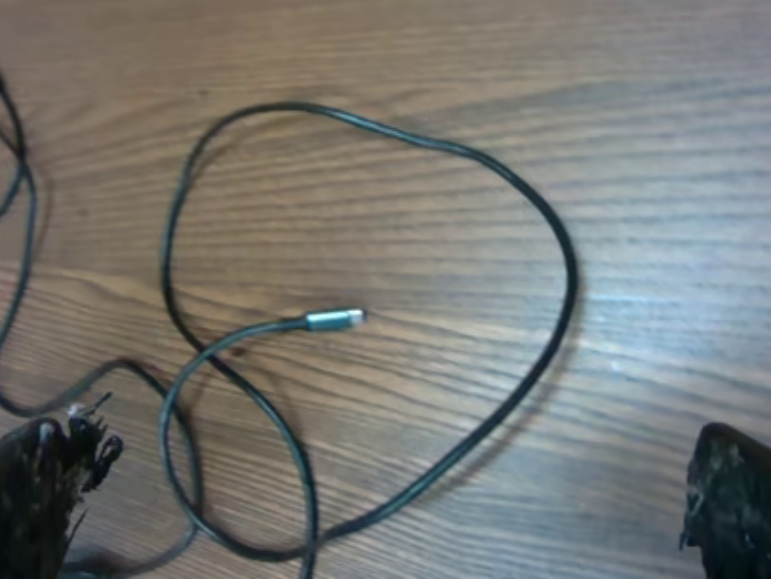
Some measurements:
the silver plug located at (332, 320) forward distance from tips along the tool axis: 19.9 cm
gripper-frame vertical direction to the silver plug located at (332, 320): down
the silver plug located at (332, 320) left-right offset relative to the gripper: 3.2 cm to the left
